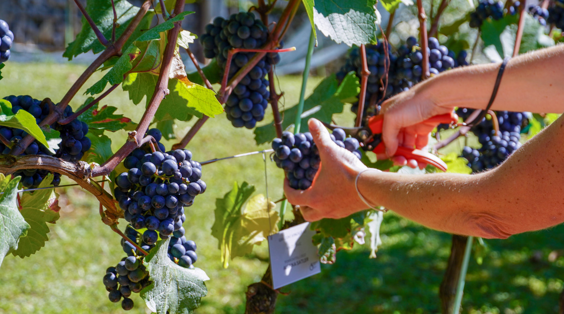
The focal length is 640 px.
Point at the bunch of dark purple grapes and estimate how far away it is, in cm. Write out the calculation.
Pixel: (255, 79)
Edge pixels: (232, 14), (254, 127)
Size in the image = sqrt((254 - 232)**2 + (127 - 14)**2) = 115 px
True size ~ 15.6 cm
Distance from the camera = focal length * true size / size in the image = 640 * 15.6 / 115 = 86.8 cm
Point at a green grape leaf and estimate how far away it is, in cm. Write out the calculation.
Pixel: (316, 105)
Edge pixels: (254, 139), (358, 80)
Size in the image = sqrt((358 - 254)**2 + (139 - 80)**2) = 120 px
True size ~ 18.3 cm
Distance from the camera = focal length * true size / size in the image = 640 * 18.3 / 120 = 97.6 cm
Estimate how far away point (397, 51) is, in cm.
99.8
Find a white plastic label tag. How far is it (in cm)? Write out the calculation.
Pixel: (293, 255)
Edge pixels: (285, 285), (301, 223)
Size in the image = sqrt((301 - 285)**2 + (285 - 223)**2) = 64 px
True size ~ 9.0 cm
Distance from the camera = focal length * true size / size in the image = 640 * 9.0 / 64 = 90.0 cm
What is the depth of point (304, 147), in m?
0.819
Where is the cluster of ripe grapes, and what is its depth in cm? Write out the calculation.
Pixel: (397, 68)
Edge pixels: (339, 81), (465, 51)
Size in the image = sqrt((465 - 339)**2 + (81 - 51)**2) = 130 px
True size ~ 19.9 cm
Distance from the camera = focal length * true size / size in the image = 640 * 19.9 / 130 = 98.0 cm
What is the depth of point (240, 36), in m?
0.833
